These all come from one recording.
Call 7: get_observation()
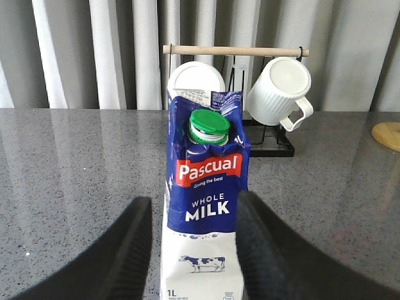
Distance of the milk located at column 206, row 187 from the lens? 238 mm.
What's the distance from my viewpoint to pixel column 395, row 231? Looks like 426 mm.
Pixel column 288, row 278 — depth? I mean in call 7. It's about 70 mm away.
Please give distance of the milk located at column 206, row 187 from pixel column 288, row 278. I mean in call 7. Best guess: 169 mm.
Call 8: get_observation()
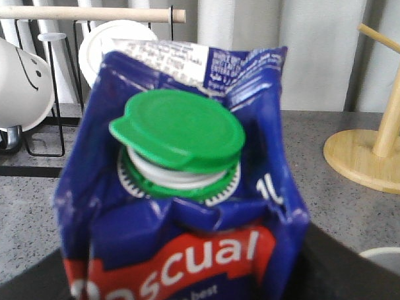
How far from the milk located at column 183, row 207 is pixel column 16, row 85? Close to 306 mm.
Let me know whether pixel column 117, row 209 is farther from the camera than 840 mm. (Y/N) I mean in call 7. N
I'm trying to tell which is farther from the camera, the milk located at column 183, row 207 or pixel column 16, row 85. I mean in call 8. Probably pixel column 16, row 85.
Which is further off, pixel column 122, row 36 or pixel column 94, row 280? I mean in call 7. Pixel column 122, row 36 is farther.
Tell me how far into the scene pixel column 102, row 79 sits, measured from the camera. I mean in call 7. That's 686 mm.
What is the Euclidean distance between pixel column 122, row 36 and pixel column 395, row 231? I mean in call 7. About 583 mm.
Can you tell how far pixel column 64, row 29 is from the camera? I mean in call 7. It's roughly 630 mm from the lens.
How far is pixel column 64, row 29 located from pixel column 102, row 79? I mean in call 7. About 120 mm, straight-line.
